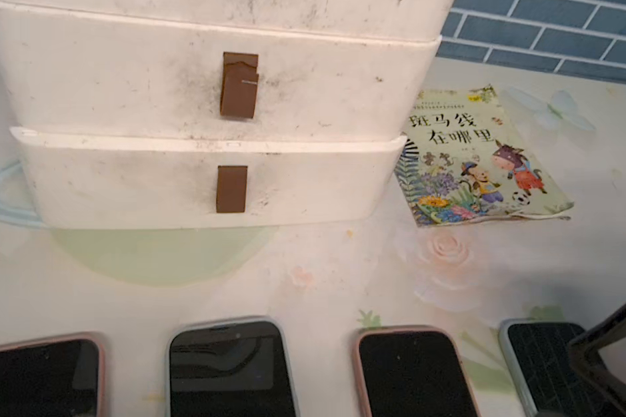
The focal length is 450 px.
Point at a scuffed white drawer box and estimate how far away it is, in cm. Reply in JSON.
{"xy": [99, 72], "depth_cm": 25.5}
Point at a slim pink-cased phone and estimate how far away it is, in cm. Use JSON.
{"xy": [73, 336], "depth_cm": 26.2}
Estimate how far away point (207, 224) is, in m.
0.339
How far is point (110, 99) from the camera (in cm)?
26.8
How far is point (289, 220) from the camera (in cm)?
35.4
